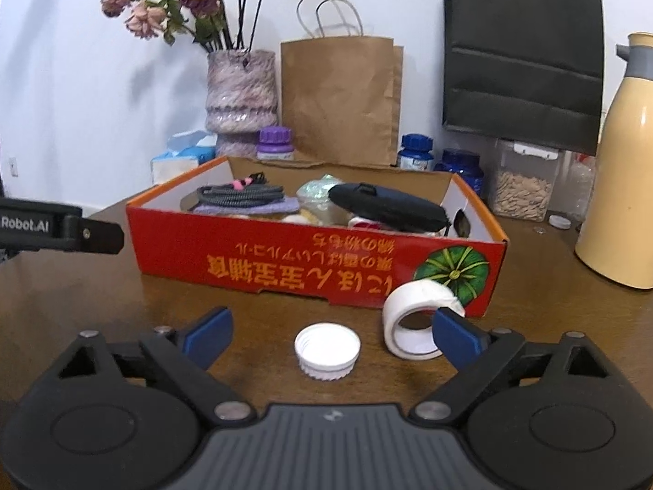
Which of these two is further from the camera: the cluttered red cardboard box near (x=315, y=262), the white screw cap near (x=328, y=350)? The cluttered red cardboard box
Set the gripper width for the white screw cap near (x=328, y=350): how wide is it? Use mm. Approx. 41 millimeters
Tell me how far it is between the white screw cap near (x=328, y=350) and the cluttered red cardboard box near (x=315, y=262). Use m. Approx. 0.075 meters
